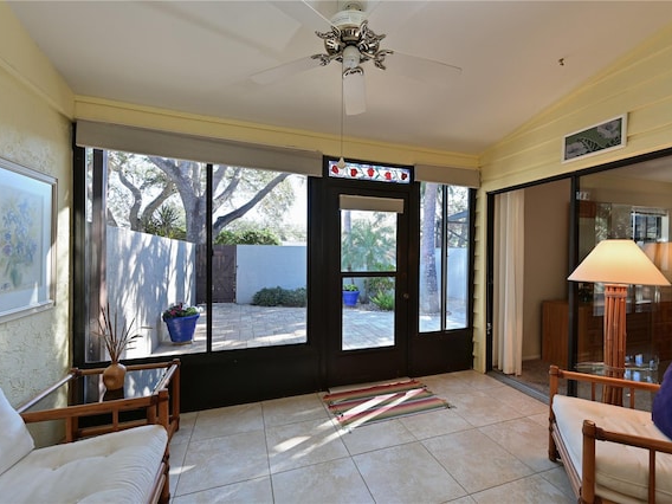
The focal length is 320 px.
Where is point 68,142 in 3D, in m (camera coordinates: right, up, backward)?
(-2.02, 0.83, -2.50)

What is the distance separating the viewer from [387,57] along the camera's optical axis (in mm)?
1705

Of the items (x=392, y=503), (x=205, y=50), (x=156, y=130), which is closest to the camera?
(x=392, y=503)

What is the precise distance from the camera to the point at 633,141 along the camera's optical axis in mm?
2206

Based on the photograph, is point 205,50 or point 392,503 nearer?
point 392,503

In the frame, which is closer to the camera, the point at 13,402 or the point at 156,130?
the point at 13,402

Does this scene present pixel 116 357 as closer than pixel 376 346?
Yes

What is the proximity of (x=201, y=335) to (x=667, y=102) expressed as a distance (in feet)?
13.0

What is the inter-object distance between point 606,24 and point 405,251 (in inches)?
92.6

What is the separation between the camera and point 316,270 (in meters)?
3.22

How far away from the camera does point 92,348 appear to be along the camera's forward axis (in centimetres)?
269

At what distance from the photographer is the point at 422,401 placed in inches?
116

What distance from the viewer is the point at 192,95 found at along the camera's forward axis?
2.59 m

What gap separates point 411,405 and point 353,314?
1.03 meters

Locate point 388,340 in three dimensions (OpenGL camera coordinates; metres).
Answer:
(0.60, -0.99, -3.52)

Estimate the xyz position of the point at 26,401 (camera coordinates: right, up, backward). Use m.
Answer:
(-1.83, -0.89, -1.98)

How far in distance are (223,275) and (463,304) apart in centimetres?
277

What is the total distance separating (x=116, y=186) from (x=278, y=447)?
2450 millimetres

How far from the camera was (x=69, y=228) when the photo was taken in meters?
2.53

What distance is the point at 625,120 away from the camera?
7.33 ft

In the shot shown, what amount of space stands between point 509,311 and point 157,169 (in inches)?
153

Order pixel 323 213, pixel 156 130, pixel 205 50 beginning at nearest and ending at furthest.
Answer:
1. pixel 205 50
2. pixel 156 130
3. pixel 323 213

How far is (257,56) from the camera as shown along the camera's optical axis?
7.28 ft
